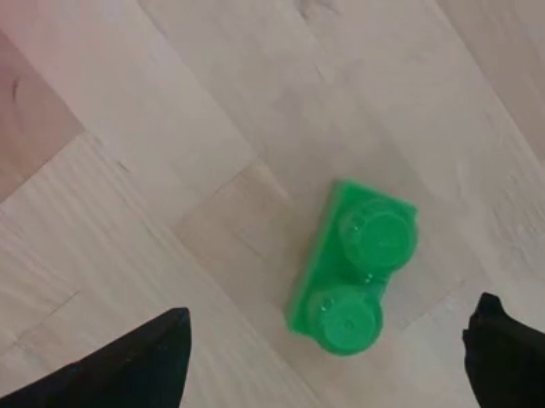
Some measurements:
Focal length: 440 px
**Question:** To center the green block at (367, 234) on the gripper's axis, what sideways and vertical motion is required, in mm?
**Answer:** 19 to the right and 7 up

**Question:** Quick check: fingertips to the green block at (367, 234), along the approach axis, how far, in mm?
**Answer:** 48

